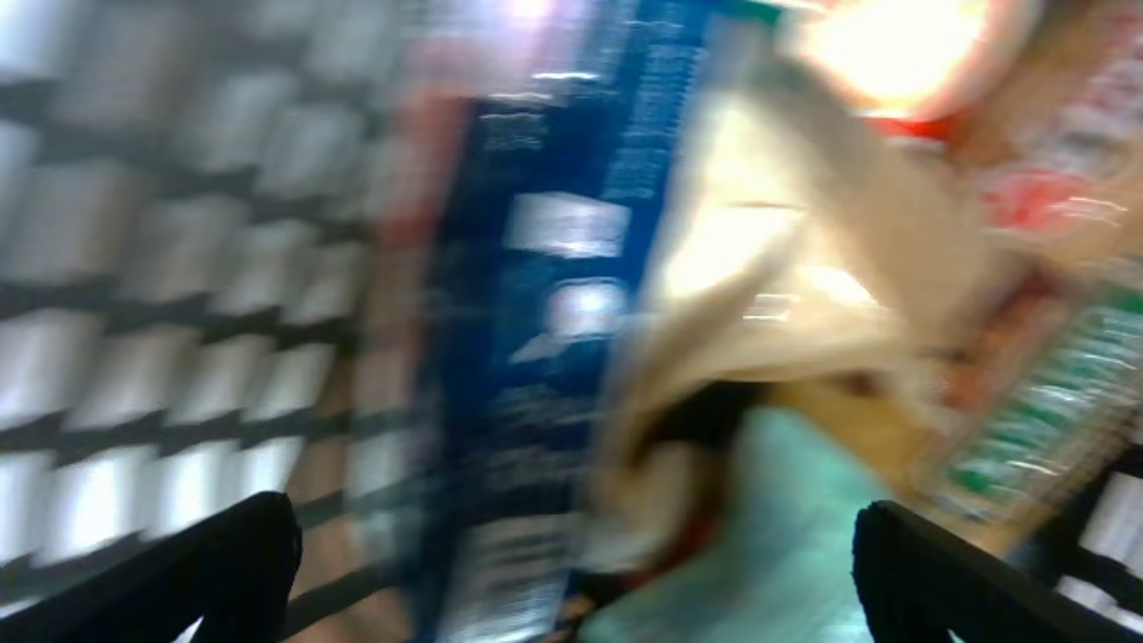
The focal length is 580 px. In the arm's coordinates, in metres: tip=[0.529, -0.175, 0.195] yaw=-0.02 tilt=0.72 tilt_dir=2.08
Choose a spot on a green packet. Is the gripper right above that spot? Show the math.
Green packet: at (1045, 438)
Spot straight below the gripper: (709, 466)
Gap right in the picture ≈ 0.096 m
Gap up in the picture ≈ 0.013 m
Picture right, in the arm's axes = (cos(yaw), sin(yaw)) = (cos(-0.02), sin(-0.02)) = (1.000, -0.020)
Picture up, in the arm's axes = (-sin(yaw), cos(yaw)) = (0.020, 1.000)
Move = gap right * picture right + gap up * picture up = 0.096 * (1.000, -0.020) + 0.013 * (0.020, 1.000) = (0.096, 0.011) m
Goal = tip + move = (0.529, -0.175) + (0.096, 0.011) = (0.625, -0.164) m
Distance to move = sqrt(0.096^2 + 0.011^2) = 0.097 m
Lined up (within 0.02 m)? 0.097 >= 0.02, so no
